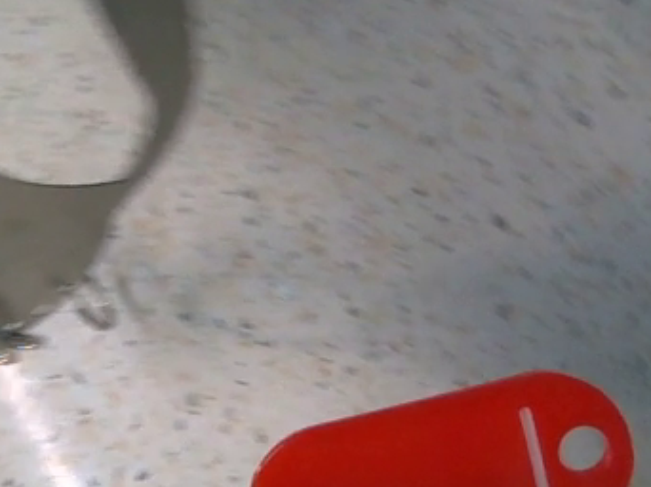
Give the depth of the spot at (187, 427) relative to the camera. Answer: 202 mm
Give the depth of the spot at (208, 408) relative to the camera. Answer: 203 mm
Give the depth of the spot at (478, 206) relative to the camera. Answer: 208 mm
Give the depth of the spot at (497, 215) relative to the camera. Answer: 207 mm
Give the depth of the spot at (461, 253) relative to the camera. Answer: 206 mm
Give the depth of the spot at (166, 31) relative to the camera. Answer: 228 mm
